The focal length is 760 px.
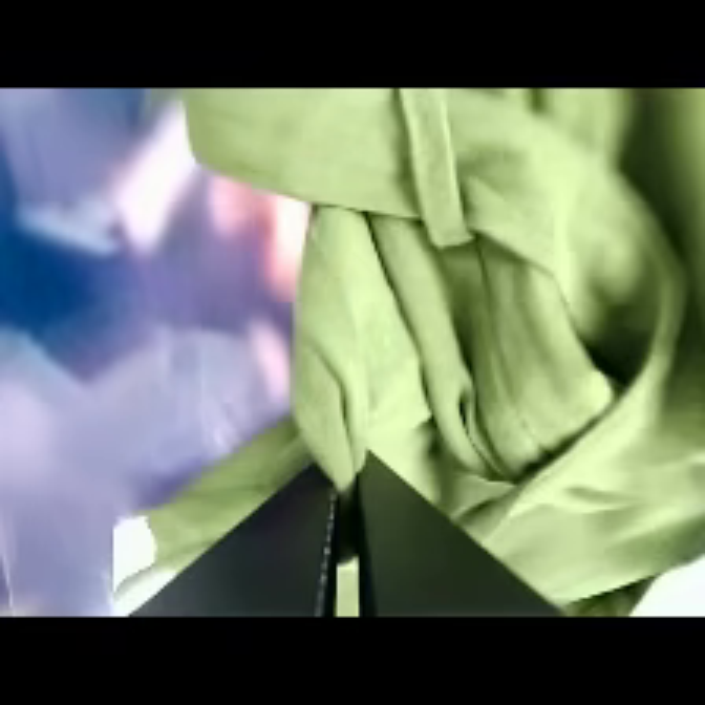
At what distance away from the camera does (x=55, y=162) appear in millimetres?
215

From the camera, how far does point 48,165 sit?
21.5 cm
